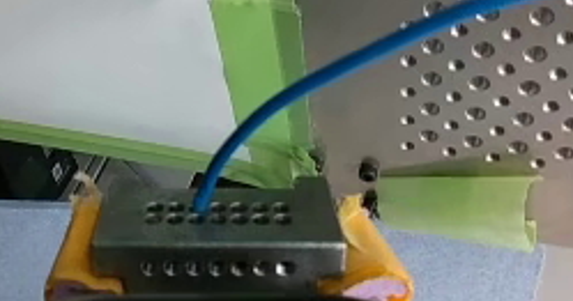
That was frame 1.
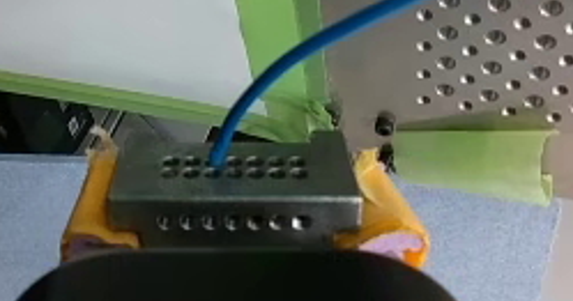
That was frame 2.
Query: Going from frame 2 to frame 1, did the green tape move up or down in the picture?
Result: down
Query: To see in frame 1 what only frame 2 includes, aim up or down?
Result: down
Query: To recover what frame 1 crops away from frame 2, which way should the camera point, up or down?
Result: down
